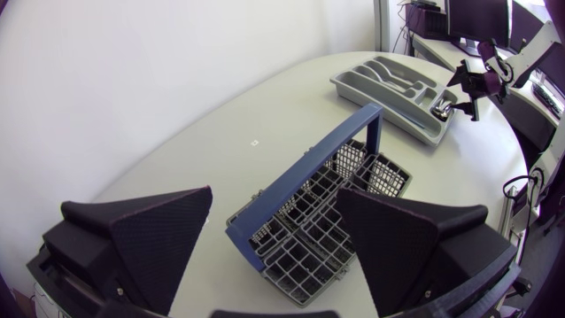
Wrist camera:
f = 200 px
1. how far apart the blue bar handle @ column 305, row 169 and the white bench @ column 220, row 105
A. 0.319m B. 0.631m C. 0.161m
B. 0.631m
2. Say which is nearer to the lens: the surface at column 225, row 81 or the blue bar handle @ column 305, row 169.
A. the surface at column 225, row 81 B. the blue bar handle @ column 305, row 169
B. the blue bar handle @ column 305, row 169
3. Which object, the white bench @ column 220, row 105 or the surface at column 251, row 130, has more distance to the camera?
A. the surface at column 251, row 130 B. the white bench @ column 220, row 105
B. the white bench @ column 220, row 105
